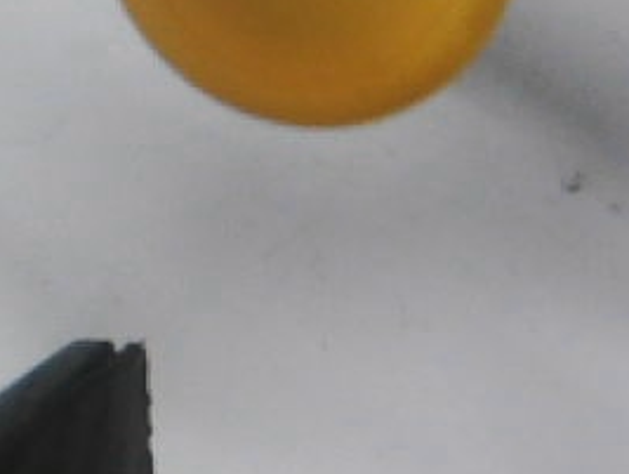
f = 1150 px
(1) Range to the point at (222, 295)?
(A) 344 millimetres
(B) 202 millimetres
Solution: (B)
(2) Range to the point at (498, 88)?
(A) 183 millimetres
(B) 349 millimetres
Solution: (A)
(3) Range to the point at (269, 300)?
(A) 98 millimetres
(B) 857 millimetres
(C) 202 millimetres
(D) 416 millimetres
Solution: (C)
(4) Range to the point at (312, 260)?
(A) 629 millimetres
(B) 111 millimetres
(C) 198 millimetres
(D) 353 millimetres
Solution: (C)
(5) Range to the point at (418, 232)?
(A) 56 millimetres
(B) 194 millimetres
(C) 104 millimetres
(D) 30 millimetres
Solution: (B)
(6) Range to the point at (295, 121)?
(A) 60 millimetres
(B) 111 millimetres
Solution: (B)
